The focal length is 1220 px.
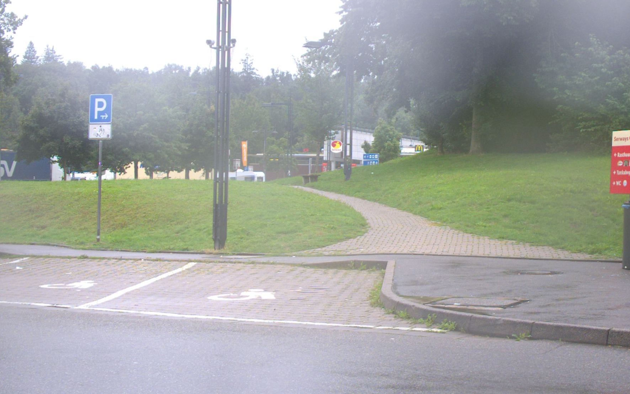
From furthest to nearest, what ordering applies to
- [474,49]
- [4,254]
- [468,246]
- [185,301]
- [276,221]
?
[474,49] > [276,221] > [4,254] > [468,246] > [185,301]

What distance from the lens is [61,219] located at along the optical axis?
29.5 m

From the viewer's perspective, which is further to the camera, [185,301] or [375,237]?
[375,237]

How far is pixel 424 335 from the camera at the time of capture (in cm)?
1196

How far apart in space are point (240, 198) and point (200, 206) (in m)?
0.96

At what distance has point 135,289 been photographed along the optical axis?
55.5ft

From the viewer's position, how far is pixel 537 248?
843 inches

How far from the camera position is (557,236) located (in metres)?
25.1

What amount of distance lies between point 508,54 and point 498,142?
3627 mm

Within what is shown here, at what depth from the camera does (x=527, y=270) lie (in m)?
17.6

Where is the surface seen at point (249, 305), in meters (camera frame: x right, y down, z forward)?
(-0.81, 1.31, 14.88)

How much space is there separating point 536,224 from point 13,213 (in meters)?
13.0

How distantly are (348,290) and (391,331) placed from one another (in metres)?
3.85

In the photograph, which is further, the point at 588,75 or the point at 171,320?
the point at 588,75

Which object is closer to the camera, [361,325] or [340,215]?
[361,325]

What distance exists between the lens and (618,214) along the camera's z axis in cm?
2815

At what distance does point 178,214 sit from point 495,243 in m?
8.49

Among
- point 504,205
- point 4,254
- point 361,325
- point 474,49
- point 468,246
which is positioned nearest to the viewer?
point 361,325

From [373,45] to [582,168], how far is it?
12532 mm

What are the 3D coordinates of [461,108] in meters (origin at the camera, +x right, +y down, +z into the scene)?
(5.98, -3.60, 49.65)

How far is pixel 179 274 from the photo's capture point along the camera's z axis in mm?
18939

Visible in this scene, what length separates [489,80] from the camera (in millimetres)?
46165

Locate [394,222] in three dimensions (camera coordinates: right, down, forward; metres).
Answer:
(1.75, 0.57, 26.91)
